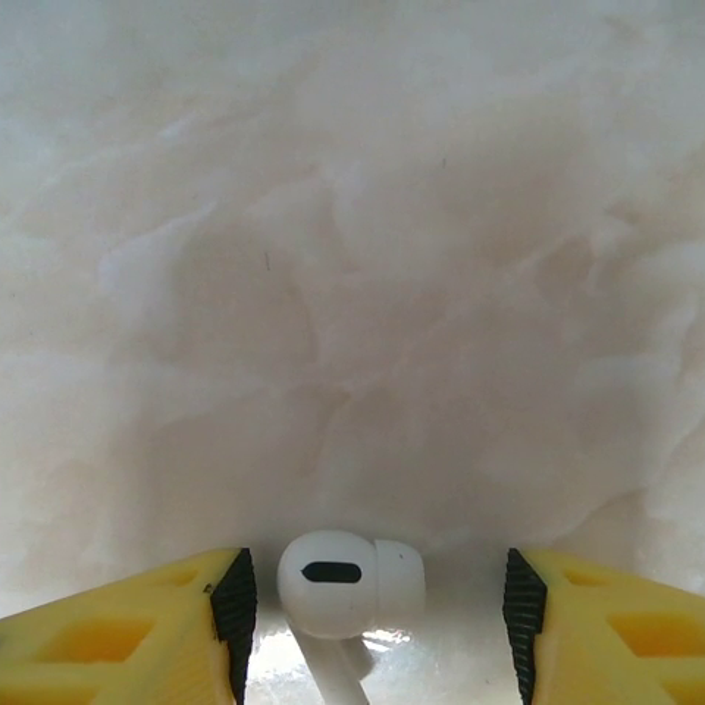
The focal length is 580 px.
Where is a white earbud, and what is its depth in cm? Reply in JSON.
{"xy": [348, 580], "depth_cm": 8.4}
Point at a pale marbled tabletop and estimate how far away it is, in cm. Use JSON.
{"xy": [378, 265], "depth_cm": 8.7}
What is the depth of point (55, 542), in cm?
9.6
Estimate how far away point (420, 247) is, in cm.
8.6
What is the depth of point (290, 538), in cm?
9.4
